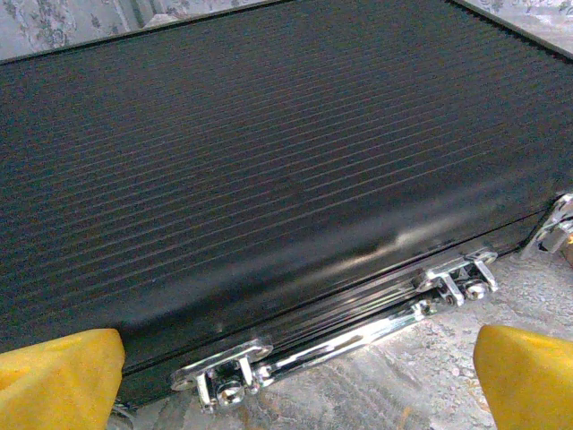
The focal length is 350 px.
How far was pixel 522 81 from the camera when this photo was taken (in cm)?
15.0

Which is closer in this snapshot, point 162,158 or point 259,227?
point 259,227

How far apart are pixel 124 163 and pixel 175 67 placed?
0.07m

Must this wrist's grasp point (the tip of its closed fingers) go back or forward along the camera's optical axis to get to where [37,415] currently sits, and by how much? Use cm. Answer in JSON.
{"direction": "back", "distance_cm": 2.8}

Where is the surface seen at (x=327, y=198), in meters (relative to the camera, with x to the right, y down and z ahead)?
(0.012, -0.006, 0.117)

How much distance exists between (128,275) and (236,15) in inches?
7.19

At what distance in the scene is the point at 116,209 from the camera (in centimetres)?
12.1

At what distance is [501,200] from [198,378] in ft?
0.39

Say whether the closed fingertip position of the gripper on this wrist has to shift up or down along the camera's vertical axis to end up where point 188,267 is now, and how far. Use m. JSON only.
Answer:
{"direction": "up", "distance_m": 0.020}

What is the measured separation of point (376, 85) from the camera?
0.515ft

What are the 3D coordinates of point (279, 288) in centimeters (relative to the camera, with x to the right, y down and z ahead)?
(-0.3, 2.2, 10.5)

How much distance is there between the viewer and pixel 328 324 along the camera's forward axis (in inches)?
5.47

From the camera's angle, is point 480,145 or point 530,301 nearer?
point 480,145

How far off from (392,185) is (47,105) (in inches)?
6.46

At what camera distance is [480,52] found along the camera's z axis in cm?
16.9

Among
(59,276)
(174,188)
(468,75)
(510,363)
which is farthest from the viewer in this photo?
(468,75)

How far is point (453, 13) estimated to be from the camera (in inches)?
7.90

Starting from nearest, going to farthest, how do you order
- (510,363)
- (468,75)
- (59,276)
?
1. (510,363)
2. (59,276)
3. (468,75)

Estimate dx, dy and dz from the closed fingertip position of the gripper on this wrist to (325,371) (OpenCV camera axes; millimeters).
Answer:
(13, 31, 56)

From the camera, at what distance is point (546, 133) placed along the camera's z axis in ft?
0.42

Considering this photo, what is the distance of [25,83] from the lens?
0.18 m

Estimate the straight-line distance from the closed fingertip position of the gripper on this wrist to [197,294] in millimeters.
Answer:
32

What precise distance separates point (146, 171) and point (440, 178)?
106 mm

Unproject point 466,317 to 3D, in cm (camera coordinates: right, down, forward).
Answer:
(8.0, 4.6, 15.8)

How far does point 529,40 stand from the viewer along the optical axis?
176 millimetres

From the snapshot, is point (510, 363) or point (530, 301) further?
point (530, 301)

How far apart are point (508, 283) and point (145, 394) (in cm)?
16.6
